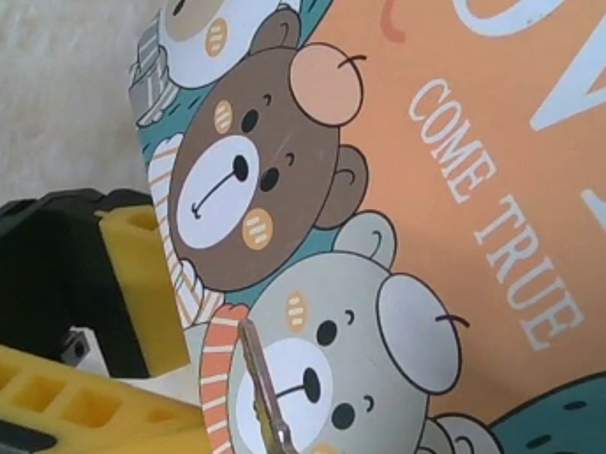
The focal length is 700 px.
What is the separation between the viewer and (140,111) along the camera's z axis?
0.578 feet

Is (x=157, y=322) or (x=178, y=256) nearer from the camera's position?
(x=178, y=256)

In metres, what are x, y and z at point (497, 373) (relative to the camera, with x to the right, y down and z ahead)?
(0.025, 0.019, 0.089)

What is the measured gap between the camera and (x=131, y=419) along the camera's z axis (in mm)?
138

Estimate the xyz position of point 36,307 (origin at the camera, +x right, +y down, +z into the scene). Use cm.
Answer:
(-8.1, 2.4, 20.6)

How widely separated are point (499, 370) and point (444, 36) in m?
0.05

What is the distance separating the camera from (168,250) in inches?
6.02

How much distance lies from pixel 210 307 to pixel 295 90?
0.04 m

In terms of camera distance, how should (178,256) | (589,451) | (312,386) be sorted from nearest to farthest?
(589,451) < (312,386) < (178,256)

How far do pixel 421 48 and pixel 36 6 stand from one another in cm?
43.4

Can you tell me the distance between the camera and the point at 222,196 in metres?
0.14

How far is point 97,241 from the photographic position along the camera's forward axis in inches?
8.16

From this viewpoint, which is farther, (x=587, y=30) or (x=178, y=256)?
(x=178, y=256)

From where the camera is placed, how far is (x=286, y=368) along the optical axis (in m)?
0.12

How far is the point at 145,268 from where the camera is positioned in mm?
207

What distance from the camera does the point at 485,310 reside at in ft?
0.30

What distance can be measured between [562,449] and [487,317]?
0.02 metres

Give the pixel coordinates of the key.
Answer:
(270, 423)
